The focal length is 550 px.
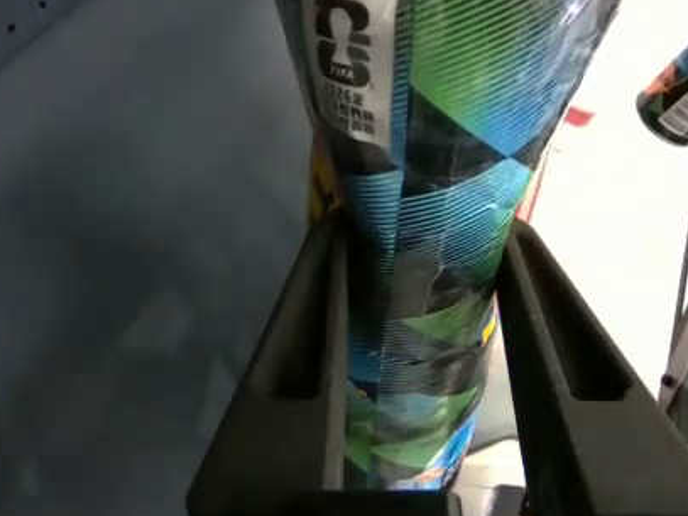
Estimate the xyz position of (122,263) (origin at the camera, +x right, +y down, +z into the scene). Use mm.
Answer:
(-106, 2, 272)

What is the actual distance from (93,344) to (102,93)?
0.153m

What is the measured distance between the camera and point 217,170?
0.304 metres

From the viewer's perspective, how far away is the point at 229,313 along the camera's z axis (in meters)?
0.264

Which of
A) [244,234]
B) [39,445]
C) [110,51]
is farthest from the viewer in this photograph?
[110,51]

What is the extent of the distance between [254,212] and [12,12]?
0.183 m

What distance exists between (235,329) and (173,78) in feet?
0.548

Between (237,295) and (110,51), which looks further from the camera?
(110,51)

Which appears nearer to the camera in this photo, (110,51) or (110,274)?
(110,274)

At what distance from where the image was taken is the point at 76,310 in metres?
0.258

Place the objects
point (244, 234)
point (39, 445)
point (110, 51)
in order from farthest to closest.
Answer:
1. point (110, 51)
2. point (244, 234)
3. point (39, 445)

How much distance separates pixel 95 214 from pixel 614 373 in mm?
262

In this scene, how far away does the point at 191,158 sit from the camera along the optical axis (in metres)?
0.307

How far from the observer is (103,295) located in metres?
0.263

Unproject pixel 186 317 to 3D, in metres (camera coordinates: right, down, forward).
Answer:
(-0.072, 0.027, 0.262)

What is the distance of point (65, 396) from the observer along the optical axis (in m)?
0.239

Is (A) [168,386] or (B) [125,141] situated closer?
(A) [168,386]

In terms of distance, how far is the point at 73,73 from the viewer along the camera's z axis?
33.0 centimetres

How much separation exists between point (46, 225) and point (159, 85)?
0.353 feet

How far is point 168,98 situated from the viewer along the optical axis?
0.326m

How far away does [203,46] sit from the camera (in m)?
0.352

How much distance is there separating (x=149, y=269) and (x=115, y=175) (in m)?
0.060

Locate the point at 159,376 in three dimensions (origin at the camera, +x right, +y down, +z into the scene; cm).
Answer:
(-8.0, 5.2, 24.7)
